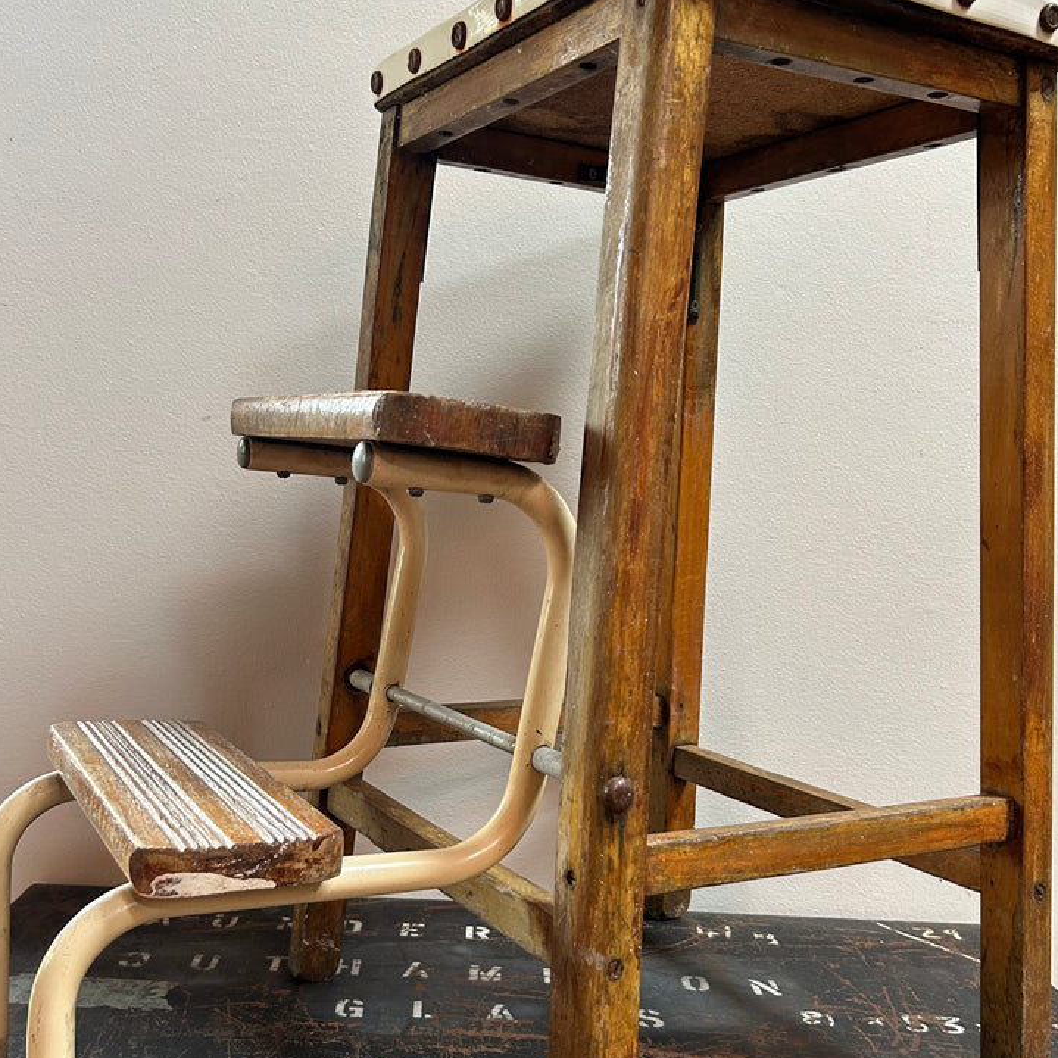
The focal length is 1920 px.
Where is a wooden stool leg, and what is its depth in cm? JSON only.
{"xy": [621, 605], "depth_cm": 85.0}
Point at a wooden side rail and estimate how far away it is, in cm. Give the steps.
Pixel: (820, 840)
Edge pixels: (648, 865), (1011, 812)
Size in the image = sqrt((1011 - 648)**2 + (865 - 812)**2) = 367 px
Real size ~ 17.8 cm
Distance = focal length * real size / size in the image = 1920 * 17.8 / 367 = 93.1 cm
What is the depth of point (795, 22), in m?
0.866
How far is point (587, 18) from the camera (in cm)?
87.2
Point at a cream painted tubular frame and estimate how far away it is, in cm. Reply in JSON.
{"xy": [353, 871], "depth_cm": 88.2}
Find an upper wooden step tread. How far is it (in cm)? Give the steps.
Pixel: (400, 423)
Edge pixels: (234, 411), (558, 436)
Size in the image = sqrt((558 - 234)**2 + (436 - 411)**2) = 325 px
Real size ~ 14.5 cm
Distance = focal length * real size / size in the image = 1920 * 14.5 / 325 = 85.7 cm
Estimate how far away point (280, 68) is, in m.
1.238
